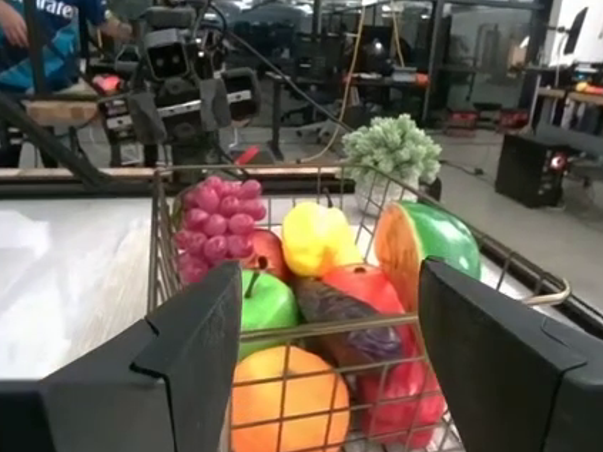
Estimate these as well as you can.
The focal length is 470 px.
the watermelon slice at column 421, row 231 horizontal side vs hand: right
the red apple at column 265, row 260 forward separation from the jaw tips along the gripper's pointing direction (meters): 0.239
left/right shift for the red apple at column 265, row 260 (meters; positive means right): -0.036
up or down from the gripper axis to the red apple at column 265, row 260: down
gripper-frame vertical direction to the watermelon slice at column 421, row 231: down
